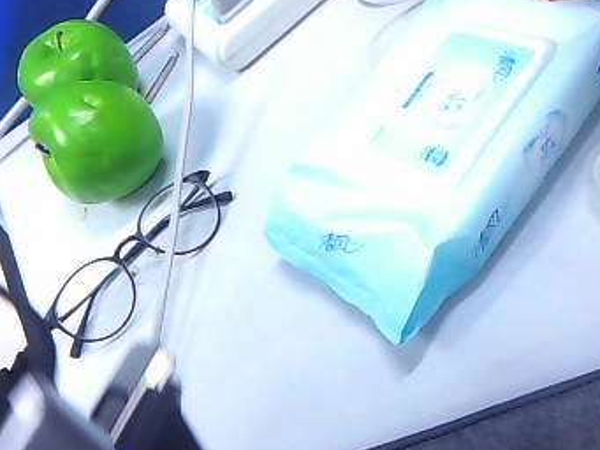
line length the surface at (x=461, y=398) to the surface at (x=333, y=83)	247 millimetres
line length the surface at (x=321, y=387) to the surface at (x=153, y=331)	126 millimetres
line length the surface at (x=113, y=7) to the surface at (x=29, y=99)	107 millimetres
